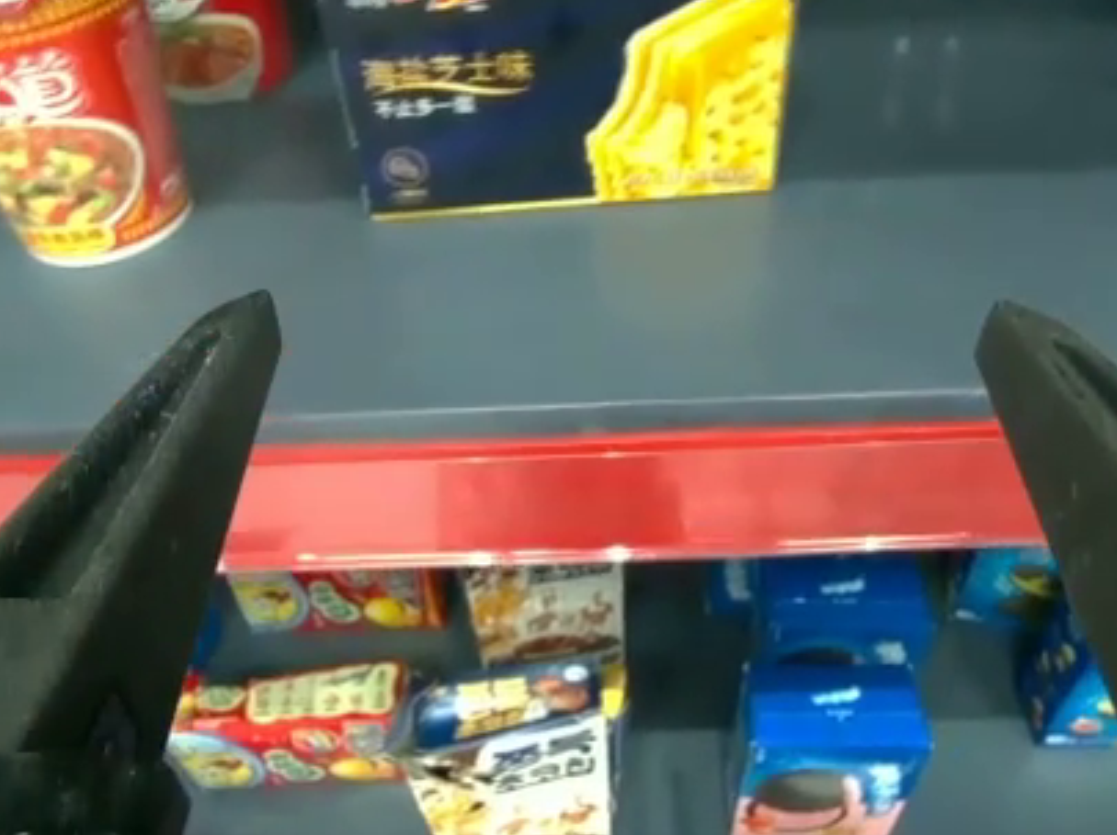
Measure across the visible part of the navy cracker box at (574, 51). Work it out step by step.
Real size ≈ 14.8 cm
Edges: (336, 68), (790, 37)
Size in pixels = √((790 − 336)² + (68 − 37)²) = 455 px
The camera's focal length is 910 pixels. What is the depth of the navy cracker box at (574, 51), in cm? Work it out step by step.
Distance from the camera = focal length × real size ÷ size in pixels = 910 × 14.8 ÷ 455 = 29.6 cm
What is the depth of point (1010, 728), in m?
0.576
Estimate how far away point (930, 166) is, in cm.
35.3
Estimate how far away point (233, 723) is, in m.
0.506
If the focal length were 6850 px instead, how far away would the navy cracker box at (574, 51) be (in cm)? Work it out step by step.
Distance from the camera = focal length × real size ÷ size in pixels = 6850 × 14.8 ÷ 455 = 222.8 cm
